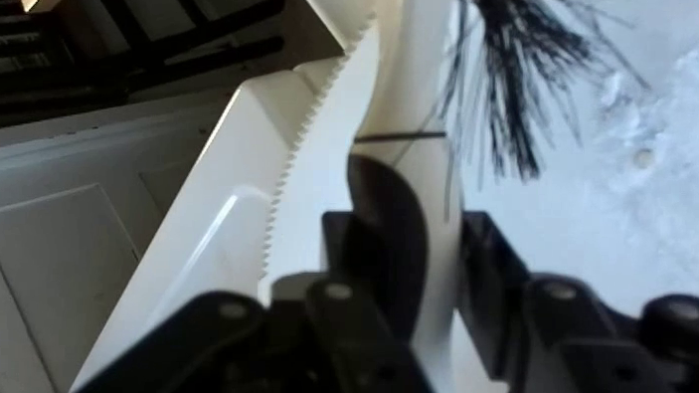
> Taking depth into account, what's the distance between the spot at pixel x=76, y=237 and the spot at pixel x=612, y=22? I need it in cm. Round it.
around 123 centimetres
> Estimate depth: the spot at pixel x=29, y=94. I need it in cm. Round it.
around 131 centimetres
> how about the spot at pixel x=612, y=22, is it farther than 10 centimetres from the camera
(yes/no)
yes
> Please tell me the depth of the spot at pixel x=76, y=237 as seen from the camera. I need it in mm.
around 1311 millimetres
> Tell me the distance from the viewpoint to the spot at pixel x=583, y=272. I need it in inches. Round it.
around 11 inches
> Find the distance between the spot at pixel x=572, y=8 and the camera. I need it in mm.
around 247 millimetres
